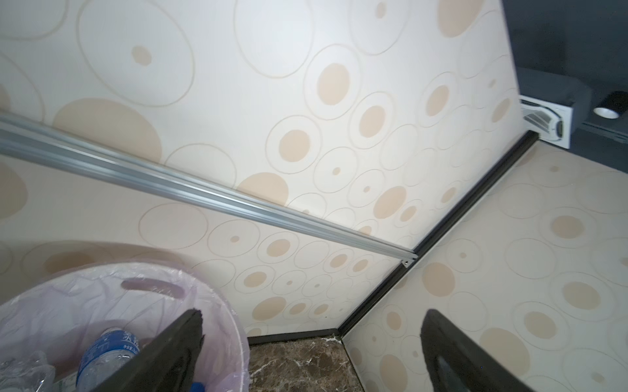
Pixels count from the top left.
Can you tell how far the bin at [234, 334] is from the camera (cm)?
33.1 cm

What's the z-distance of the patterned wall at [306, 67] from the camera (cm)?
32.0 cm

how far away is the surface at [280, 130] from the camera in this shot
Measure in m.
0.359 m

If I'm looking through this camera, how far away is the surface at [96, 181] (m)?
0.300 m

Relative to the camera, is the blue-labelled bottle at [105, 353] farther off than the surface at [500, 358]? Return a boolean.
false

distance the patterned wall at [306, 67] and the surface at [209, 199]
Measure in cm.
24.0 cm

